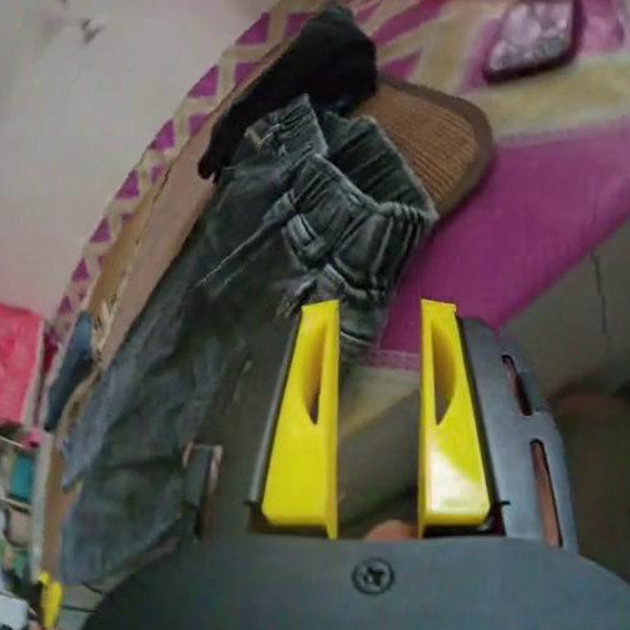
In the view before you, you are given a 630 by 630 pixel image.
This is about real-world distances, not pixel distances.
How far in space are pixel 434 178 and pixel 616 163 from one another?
0.130m

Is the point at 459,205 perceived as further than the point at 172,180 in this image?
No

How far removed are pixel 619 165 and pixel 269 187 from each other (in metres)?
0.343

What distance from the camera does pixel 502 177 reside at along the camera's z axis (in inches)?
7.68

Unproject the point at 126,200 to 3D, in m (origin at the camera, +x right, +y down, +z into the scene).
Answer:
(-1.201, -0.686, 2.003)

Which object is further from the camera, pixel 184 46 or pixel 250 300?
pixel 184 46

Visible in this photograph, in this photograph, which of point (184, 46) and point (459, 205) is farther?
point (184, 46)

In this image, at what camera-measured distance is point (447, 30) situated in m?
0.358

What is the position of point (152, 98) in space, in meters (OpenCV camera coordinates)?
(-0.949, -1.159, 1.652)

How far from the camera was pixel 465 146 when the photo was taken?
0.228m

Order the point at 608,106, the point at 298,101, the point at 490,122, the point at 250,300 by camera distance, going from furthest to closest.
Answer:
the point at 298,101
the point at 250,300
the point at 490,122
the point at 608,106

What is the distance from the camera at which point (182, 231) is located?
0.743m

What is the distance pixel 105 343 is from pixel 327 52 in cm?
87.1

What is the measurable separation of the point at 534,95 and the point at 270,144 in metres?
0.339

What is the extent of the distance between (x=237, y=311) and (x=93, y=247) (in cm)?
239.2

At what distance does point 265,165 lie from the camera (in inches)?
17.33

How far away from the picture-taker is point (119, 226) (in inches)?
82.83

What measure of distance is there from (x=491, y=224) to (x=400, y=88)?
0.861 feet

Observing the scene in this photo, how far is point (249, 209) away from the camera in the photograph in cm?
41.5

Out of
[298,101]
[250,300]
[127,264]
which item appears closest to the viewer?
[250,300]

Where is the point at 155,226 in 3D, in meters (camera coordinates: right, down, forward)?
(-0.522, -0.276, 1.077)

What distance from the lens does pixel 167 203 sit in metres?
1.139

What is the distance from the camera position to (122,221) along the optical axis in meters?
2.087
